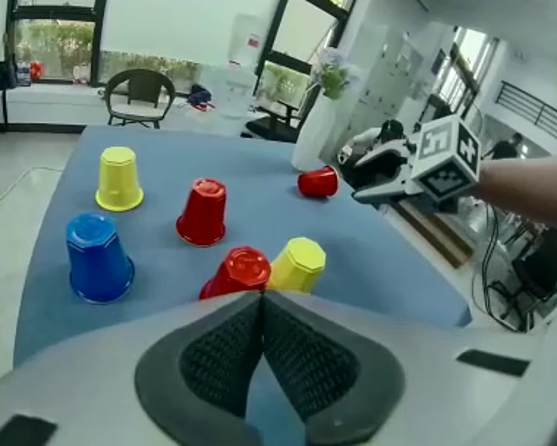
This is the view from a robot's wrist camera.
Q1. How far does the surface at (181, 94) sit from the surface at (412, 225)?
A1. ~3.02 m

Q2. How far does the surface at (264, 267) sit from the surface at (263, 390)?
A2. ~0.13 m

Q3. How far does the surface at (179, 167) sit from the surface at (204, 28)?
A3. ~2.17 m

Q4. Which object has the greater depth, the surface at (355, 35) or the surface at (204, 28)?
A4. the surface at (355, 35)

